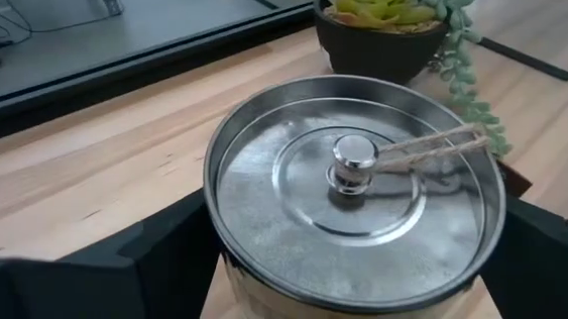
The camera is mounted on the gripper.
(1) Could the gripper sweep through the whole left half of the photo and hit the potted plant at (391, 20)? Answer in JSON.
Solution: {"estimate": "no"}
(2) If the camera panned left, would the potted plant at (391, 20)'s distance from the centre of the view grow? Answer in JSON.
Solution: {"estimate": "yes"}
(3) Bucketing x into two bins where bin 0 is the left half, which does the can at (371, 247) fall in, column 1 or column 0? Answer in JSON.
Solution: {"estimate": "column 1"}
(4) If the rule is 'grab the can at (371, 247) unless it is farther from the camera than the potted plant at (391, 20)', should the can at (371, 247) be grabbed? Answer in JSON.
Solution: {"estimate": "yes"}
